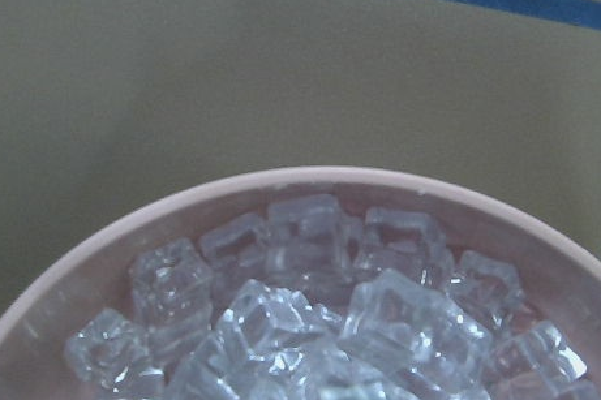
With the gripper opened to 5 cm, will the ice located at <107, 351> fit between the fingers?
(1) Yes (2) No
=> 1
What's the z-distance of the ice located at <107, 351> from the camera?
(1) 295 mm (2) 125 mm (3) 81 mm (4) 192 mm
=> 4
